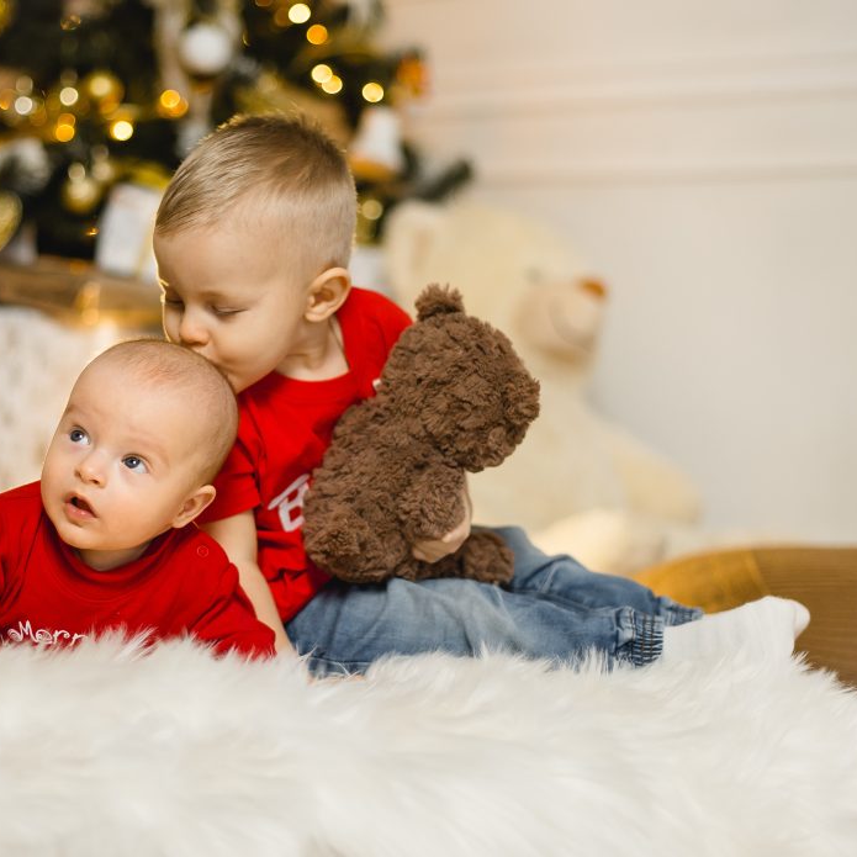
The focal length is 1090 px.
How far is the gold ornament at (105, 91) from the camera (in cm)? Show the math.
Opposite edges: (87, 76), (119, 108)
Real size: about 10.0 cm
Size in the image = sqrt((119 - 87)^2 + (108 - 76)^2) = 45 px
Depth = focal length * real size / size in the image = 1090 * 10.0 / 45 = 242.2 cm
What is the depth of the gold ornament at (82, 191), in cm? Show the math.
Opposite edges: (78, 162), (78, 213)
Real size: about 10.6 cm
Size in the image = 213 - 162 = 51 px
Depth = focal length * real size / size in the image = 1090 * 10.6 / 51 = 226.5 cm
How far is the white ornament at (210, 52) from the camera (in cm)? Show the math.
Opposite edges: (179, 48), (235, 48)
Real size: about 12.4 cm
Size in the image = 235 - 179 = 56 px
Depth = focal length * real size / size in the image = 1090 * 12.4 / 56 = 241.4 cm
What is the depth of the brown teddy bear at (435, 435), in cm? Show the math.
Opposite edges: (429, 285), (429, 579)
Real size: about 29.8 cm
Size in the image = 579 - 285 = 294 px
Depth = focal length * real size / size in the image = 1090 * 29.8 / 294 = 110.5 cm
